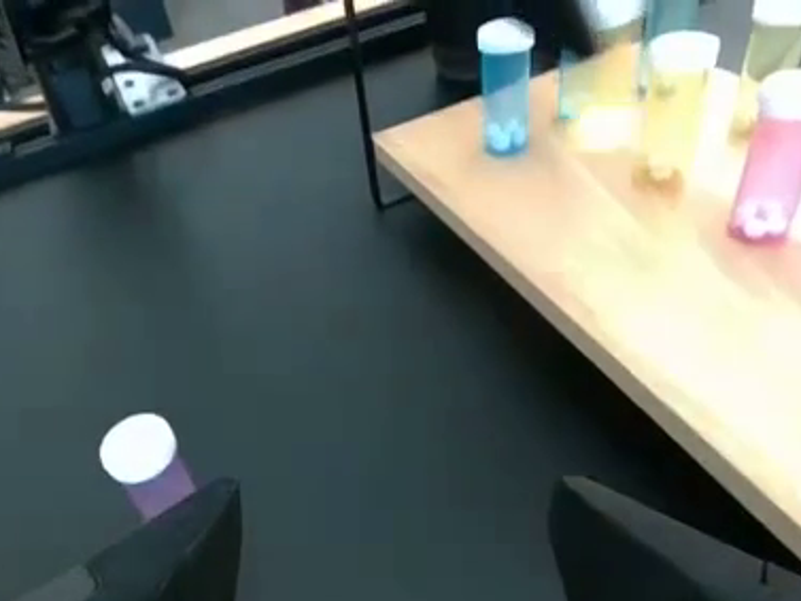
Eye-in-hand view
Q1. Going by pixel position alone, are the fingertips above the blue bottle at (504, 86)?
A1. no

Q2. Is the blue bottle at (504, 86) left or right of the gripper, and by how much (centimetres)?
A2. 7.7 right

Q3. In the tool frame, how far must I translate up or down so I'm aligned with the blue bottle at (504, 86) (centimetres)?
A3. 7.6 up

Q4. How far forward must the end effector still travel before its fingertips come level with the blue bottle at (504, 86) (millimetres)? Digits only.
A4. 278

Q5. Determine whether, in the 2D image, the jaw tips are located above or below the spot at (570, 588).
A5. above

